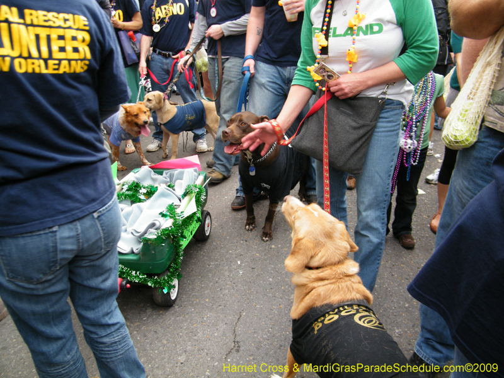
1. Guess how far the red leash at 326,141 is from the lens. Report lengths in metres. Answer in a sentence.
The estimated depth of the red leash at 326,141 from the camera is 1.29 m.
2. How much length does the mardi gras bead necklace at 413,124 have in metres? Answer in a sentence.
The real-world length of the mardi gras bead necklace at 413,124 comes to approximately 0.61 m.
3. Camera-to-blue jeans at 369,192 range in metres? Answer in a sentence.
From where the picture was taken, the blue jeans at 369,192 are about 1.31 m away.
